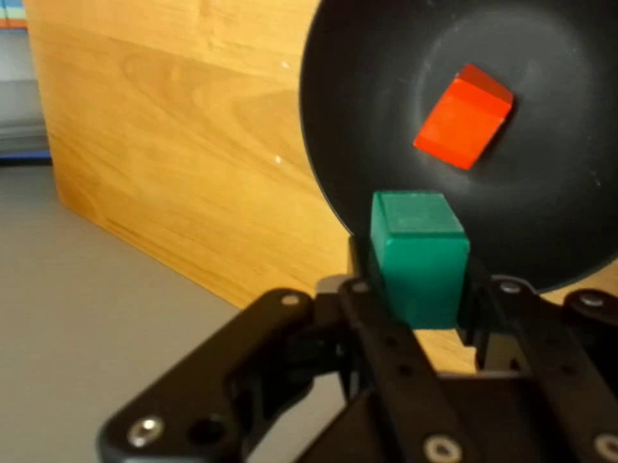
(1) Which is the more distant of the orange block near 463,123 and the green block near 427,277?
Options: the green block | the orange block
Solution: the orange block
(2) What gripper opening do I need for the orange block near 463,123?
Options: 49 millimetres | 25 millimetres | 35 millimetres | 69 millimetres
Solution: 49 millimetres
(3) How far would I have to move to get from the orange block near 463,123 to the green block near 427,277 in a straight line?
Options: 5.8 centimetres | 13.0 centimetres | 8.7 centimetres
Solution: 13.0 centimetres
